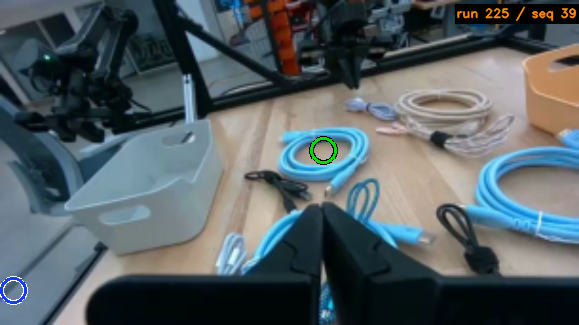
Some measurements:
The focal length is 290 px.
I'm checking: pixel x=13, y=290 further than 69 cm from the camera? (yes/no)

Yes

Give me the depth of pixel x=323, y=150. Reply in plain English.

Pixel x=323, y=150 is at a depth of 45.5 cm.

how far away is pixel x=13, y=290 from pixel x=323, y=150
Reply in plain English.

The vector from pixel x=323, y=150 to pixel x=13, y=290 has a length of 216.2 cm.

